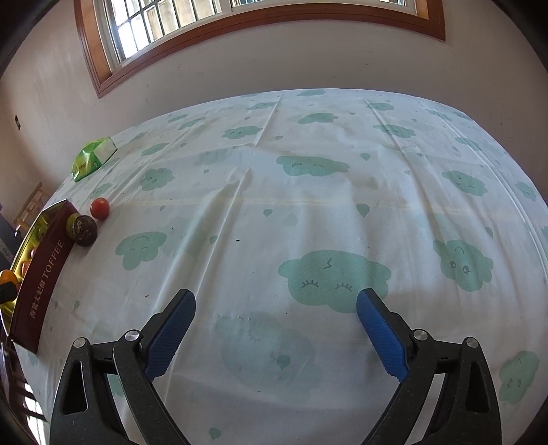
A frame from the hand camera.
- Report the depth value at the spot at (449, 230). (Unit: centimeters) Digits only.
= 13.1
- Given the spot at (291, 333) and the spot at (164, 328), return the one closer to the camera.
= spot at (164, 328)
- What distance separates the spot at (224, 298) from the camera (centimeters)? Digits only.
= 12.9
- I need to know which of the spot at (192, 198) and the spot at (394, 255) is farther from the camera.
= spot at (192, 198)
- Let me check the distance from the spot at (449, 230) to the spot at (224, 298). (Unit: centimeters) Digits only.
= 18.2
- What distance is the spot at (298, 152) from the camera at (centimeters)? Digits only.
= 22.7
